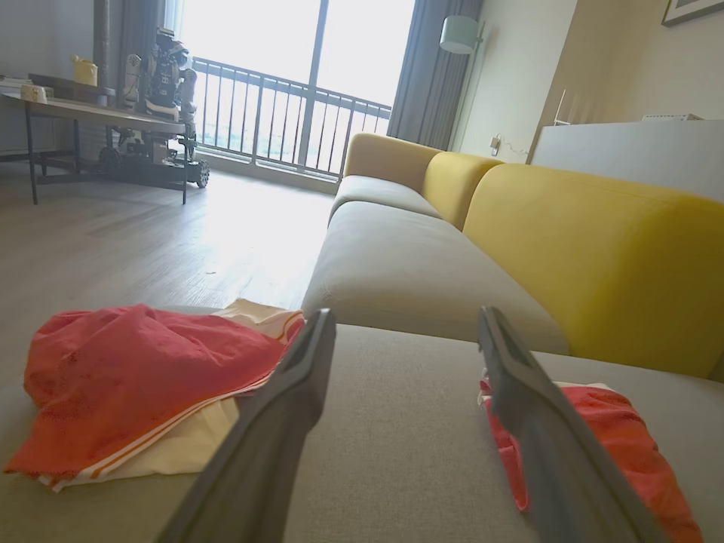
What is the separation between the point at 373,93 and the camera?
135.47 inches

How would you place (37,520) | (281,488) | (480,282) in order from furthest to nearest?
(480,282) > (37,520) > (281,488)

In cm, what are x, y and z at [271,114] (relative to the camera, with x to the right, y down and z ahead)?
(-84.6, -147.3, 350.5)

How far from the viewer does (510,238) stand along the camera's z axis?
114.2cm

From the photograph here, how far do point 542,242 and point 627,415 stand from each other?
71.9cm

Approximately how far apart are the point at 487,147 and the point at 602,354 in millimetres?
1888

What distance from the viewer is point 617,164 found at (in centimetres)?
114.1

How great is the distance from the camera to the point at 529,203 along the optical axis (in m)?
1.08

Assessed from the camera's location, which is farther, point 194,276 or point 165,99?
point 165,99

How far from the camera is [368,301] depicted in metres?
0.72

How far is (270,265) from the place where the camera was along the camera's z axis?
168.2 centimetres

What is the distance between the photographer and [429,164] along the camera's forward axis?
2.55 meters

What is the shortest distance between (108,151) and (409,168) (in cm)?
196.4

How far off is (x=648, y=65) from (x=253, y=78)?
309.9cm

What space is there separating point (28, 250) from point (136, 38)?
241.9 cm

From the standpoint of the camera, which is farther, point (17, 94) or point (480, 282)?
point (17, 94)

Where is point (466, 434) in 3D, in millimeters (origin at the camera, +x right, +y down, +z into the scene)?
(99, 155, 346)

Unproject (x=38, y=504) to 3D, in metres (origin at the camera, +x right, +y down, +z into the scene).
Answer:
(-0.203, 0.147, 0.245)

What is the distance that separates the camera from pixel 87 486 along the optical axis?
26.1 centimetres

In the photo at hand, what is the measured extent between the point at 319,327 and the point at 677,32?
1969 millimetres

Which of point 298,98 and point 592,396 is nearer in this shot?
point 592,396

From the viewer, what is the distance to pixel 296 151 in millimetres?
3603

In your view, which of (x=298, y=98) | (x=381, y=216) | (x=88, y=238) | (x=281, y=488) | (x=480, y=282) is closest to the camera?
(x=281, y=488)
